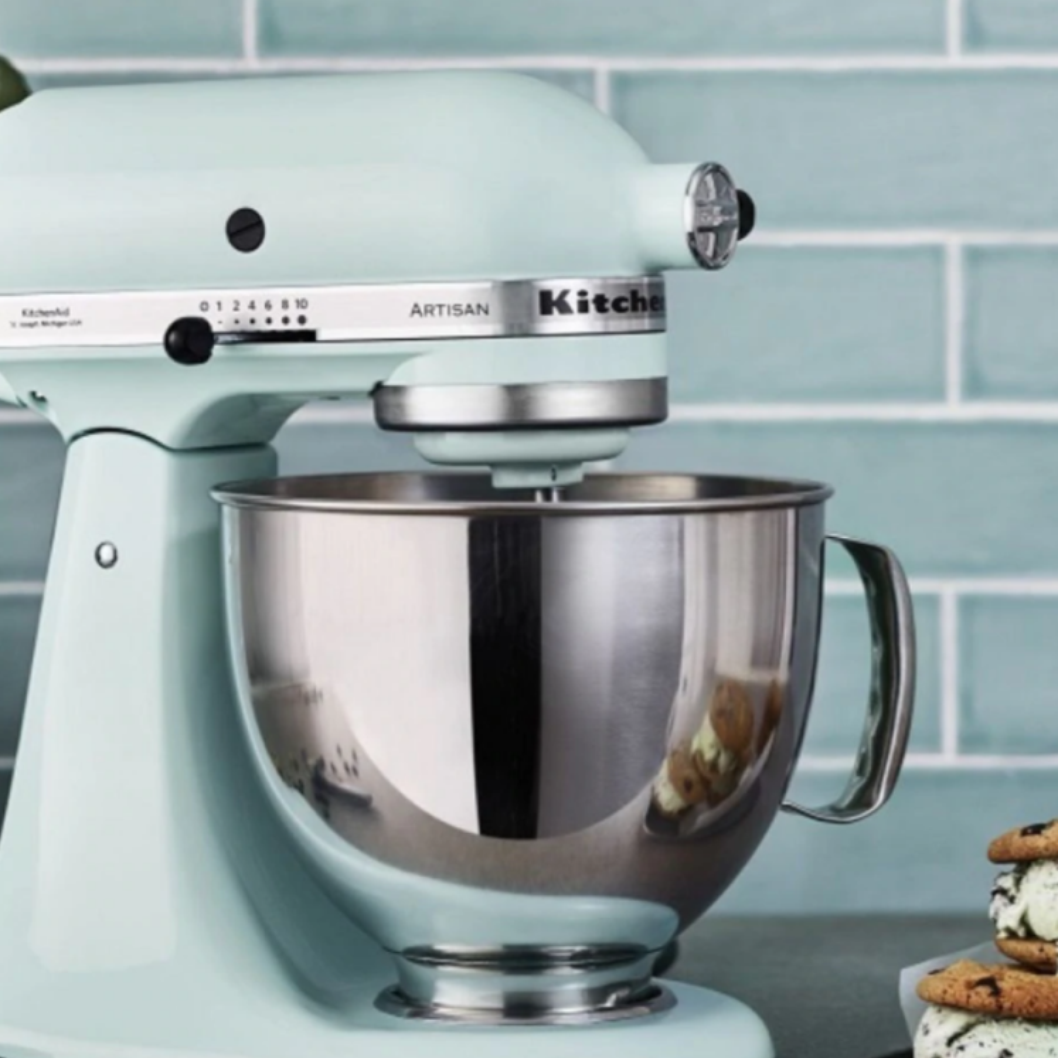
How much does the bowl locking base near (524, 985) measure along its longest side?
0.10 m.
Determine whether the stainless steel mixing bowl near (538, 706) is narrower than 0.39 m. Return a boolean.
True
